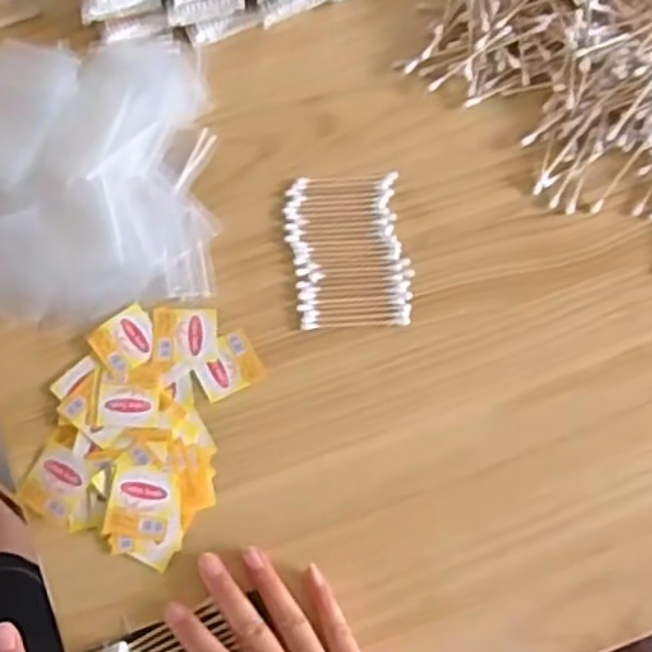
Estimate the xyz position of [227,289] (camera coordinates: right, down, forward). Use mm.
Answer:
(-68, -24, 579)

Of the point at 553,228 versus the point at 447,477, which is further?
the point at 553,228

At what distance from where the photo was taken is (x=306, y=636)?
1.594ft

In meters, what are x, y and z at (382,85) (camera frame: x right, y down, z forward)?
(0.038, -0.175, 0.658)

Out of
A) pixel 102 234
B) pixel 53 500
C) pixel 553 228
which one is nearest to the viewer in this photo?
pixel 53 500

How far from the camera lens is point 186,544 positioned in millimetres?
512

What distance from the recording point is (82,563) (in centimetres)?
49.7

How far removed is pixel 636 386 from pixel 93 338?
1.132 ft

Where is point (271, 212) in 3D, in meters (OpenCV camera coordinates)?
(-0.040, -0.078, 0.606)

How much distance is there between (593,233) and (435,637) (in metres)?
0.294

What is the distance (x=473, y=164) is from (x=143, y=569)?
36.4 centimetres

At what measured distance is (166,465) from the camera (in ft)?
1.720

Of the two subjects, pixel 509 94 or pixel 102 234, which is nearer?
pixel 102 234

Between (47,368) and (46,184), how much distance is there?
5.16 inches

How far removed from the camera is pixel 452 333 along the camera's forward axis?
1.900 feet

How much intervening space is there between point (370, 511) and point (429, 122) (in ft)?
0.954

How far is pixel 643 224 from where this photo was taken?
0.632 meters

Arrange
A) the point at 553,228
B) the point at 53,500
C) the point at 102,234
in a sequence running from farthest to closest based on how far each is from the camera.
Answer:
the point at 553,228 → the point at 102,234 → the point at 53,500

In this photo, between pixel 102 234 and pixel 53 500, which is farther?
pixel 102 234

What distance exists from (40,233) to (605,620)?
43.1 centimetres

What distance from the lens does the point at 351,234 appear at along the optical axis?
604 mm

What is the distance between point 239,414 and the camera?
1.809 ft

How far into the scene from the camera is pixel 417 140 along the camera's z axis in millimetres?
644
